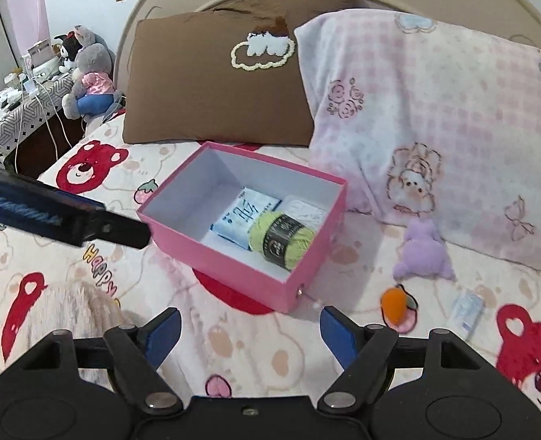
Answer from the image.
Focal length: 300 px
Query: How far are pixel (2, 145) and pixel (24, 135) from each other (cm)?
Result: 11.6 cm
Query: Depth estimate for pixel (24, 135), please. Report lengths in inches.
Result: 37.4 in
